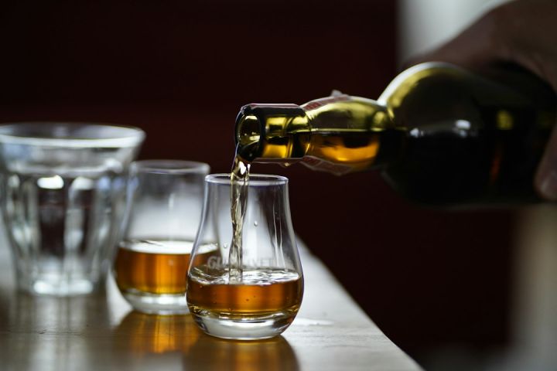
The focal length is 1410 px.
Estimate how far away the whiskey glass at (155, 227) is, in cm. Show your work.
Opposite edges: (174, 159), (149, 314)
Actual size ≈ 8.8 cm
Size in pixels = √((174 - 149)² + (314 - 159)²) = 157 px
Depth = focal length × actual size / size in pixels = 1410 × 8.8 / 157 = 79.0 cm
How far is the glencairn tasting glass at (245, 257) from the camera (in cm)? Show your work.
Opposite edges: (249, 175), (249, 340)
Actual size ≈ 8.6 cm
Size in pixels = 340 - 175 = 165 px
Depth = focal length × actual size / size in pixels = 1410 × 8.6 / 165 = 73.5 cm
